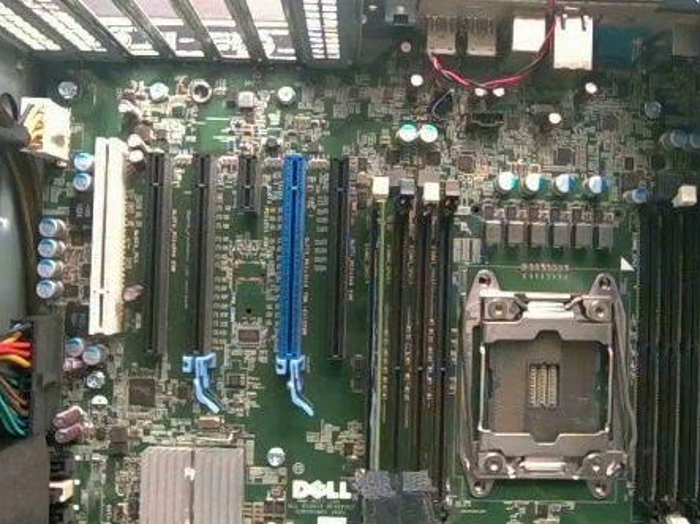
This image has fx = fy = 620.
Operator: Give me the depth of the ram at (381, 332). Round it.
Robot: The ram at (381, 332) sits about 0.28 meters away.
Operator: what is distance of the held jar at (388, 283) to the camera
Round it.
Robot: The camera can't see the held jar from here.
Operator: For this image, determine the depth of pixel (264, 267). Round it.
Robot: Its depth is about 0.29 meters.
Operator: How much distance separates the camera from pixel (312, 52)? Round it.
Robot: Roughly 0.27 meters from the viewpoint.
